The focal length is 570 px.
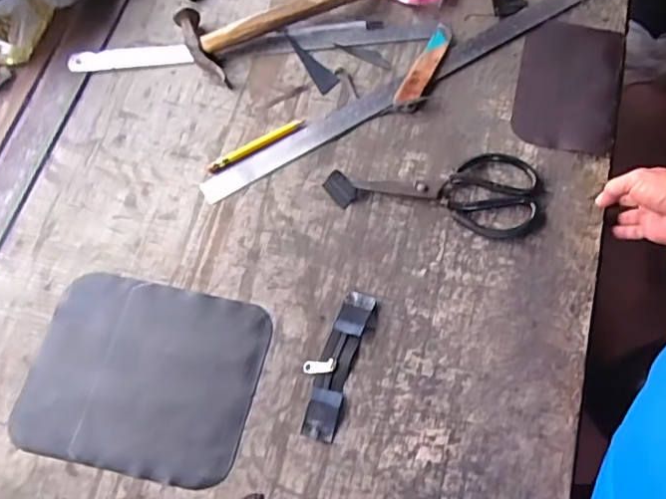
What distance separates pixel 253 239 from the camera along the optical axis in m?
0.675

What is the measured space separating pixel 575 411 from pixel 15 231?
2.139 ft

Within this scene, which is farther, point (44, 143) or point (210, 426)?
point (44, 143)

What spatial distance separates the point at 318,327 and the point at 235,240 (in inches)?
5.60

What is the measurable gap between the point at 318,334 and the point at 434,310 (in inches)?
5.01

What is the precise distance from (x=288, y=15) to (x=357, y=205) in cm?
28.1

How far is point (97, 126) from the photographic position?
758mm

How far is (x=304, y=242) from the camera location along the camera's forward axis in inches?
26.21

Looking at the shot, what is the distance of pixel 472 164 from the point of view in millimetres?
664

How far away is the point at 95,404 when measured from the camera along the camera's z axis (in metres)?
0.619

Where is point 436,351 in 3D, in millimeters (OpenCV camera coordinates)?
(112, 109, 597)

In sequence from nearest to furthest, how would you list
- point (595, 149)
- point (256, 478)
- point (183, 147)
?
point (256, 478) < point (595, 149) < point (183, 147)

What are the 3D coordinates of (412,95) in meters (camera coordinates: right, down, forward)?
(0.102, -0.193, 0.713)

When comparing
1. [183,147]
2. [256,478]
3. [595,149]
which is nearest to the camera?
[256,478]

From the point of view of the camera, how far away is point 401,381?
591 mm

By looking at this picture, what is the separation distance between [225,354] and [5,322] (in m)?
0.244

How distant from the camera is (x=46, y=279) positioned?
2.256 feet

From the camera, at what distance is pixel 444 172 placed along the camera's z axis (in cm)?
67.3

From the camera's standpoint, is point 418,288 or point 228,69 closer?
point 418,288

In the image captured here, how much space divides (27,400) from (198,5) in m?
0.535

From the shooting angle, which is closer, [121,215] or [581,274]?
[581,274]

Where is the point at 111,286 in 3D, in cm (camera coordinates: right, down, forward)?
(-23.7, 4.1, 67.2)

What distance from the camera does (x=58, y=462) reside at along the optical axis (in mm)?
611
